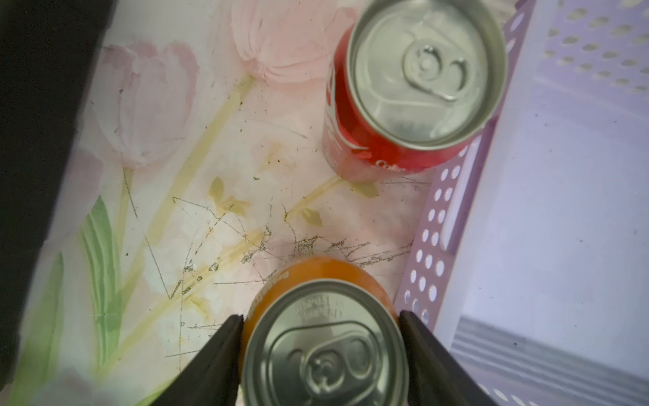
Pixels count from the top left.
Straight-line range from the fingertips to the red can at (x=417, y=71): 10 cm.
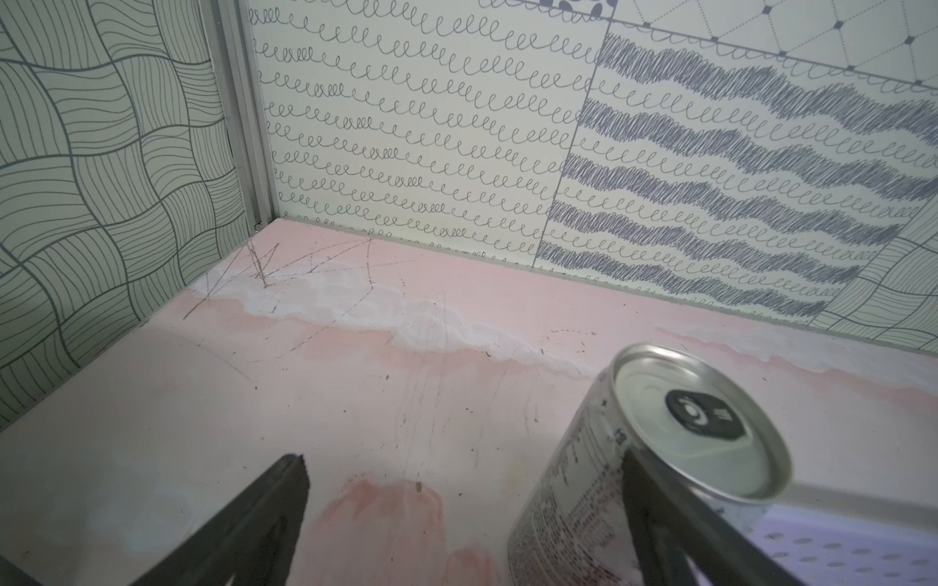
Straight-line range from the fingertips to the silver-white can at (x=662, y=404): 7 cm.
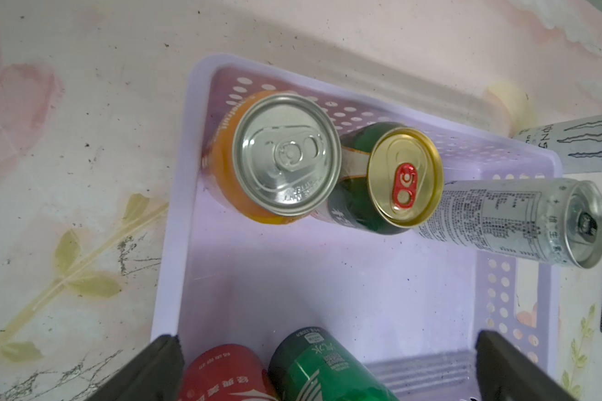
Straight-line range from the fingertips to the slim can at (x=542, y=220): 18 cm.
